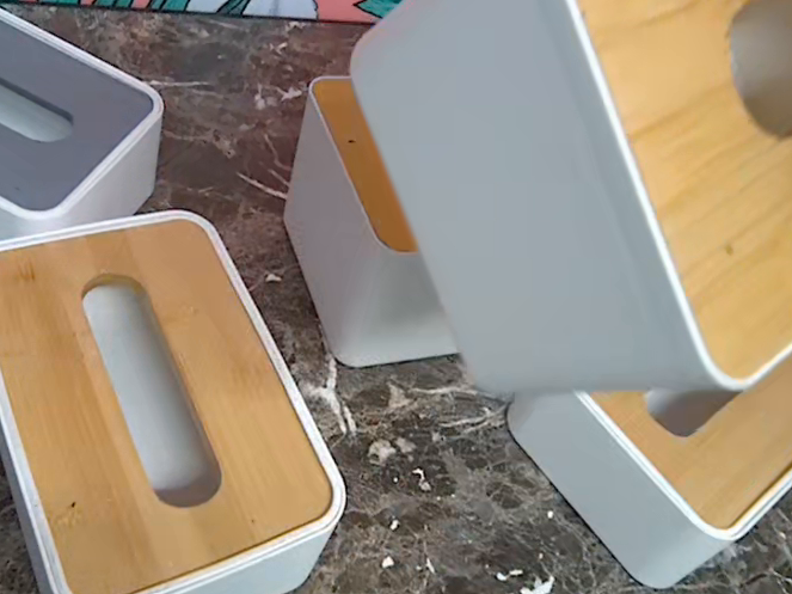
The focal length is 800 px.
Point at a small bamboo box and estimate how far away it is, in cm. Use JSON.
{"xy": [163, 449], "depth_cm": 34.5}
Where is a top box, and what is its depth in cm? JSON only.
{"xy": [656, 201], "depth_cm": 19.2}
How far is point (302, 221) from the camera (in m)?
0.481
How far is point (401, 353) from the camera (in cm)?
46.0
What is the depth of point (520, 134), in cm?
21.4
